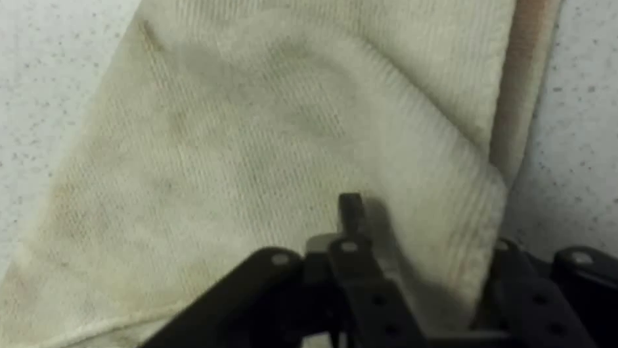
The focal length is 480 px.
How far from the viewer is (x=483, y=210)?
0.437 feet

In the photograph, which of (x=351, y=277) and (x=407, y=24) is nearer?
(x=351, y=277)

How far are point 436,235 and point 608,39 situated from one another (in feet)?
0.303

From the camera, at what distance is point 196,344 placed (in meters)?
0.092

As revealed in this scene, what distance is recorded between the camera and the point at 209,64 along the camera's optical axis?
18.3 cm

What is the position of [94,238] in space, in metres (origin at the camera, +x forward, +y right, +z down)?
(0.201, -0.090, 0.027)

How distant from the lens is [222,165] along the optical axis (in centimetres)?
18.8

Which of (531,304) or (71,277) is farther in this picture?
(71,277)

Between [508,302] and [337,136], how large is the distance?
9.4 cm

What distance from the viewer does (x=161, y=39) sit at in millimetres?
185

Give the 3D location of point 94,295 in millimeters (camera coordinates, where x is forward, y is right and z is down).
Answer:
(205, -91, 52)

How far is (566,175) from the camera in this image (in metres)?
0.172

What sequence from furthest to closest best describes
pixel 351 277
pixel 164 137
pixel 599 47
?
1. pixel 164 137
2. pixel 599 47
3. pixel 351 277

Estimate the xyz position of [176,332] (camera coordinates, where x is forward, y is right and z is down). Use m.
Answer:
(0.095, -0.026, 0.031)

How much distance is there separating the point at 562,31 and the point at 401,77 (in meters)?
0.057

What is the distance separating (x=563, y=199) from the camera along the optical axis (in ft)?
0.571

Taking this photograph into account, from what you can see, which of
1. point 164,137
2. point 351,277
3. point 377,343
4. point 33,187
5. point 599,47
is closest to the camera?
point 377,343

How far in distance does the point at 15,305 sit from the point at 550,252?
0.730 ft

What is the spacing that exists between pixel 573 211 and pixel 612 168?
0.020m

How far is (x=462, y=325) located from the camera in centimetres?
12.8

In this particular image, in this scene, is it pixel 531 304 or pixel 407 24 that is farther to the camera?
pixel 407 24

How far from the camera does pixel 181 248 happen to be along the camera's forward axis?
0.642ft

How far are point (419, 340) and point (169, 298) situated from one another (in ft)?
0.446
